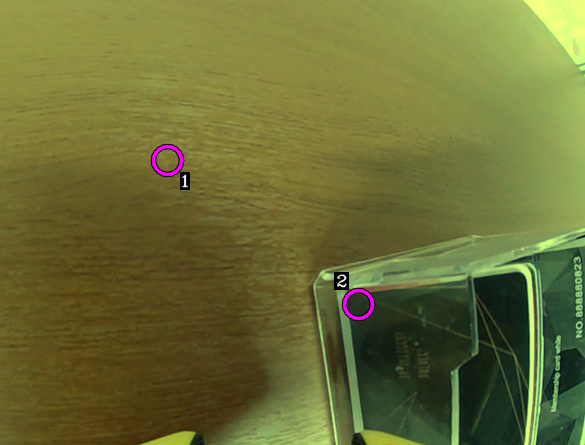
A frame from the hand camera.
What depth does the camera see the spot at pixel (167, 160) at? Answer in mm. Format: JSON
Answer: {"result_mm": 96}
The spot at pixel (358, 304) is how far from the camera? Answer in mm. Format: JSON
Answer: {"result_mm": 104}
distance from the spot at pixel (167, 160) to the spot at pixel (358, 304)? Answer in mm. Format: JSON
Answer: {"result_mm": 64}
